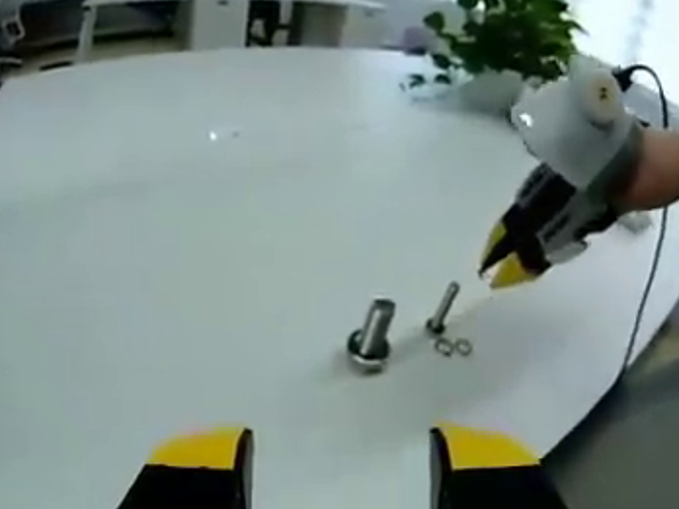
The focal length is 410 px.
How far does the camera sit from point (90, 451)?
229 mm

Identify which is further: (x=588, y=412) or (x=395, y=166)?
(x=395, y=166)

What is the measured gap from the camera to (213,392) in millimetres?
290

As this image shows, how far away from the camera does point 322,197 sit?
20.33 inches

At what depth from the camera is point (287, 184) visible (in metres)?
0.528

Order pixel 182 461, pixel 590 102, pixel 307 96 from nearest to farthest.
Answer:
pixel 182 461, pixel 590 102, pixel 307 96

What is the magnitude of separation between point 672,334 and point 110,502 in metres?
0.645

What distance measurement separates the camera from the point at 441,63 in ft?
2.880

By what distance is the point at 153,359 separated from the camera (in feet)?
0.982

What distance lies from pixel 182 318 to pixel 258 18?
4226 mm

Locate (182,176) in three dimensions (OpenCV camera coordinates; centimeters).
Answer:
(-20.3, -10.1, 50.4)

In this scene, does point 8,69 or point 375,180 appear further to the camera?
point 8,69

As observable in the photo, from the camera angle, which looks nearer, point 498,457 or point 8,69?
point 498,457

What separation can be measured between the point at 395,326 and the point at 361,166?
29.8 cm

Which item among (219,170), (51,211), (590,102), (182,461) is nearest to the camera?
(182,461)

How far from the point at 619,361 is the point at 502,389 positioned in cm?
17.3

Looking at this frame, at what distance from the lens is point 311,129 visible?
0.672 meters

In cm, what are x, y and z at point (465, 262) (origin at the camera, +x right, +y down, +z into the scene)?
(14.5, 0.9, 46.4)

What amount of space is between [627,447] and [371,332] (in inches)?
10.93

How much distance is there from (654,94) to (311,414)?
262.2 cm

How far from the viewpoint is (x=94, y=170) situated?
1.598 feet

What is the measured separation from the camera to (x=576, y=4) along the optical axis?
1991 millimetres

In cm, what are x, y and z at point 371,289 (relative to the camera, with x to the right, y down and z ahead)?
(3.1, 3.4, 40.3)
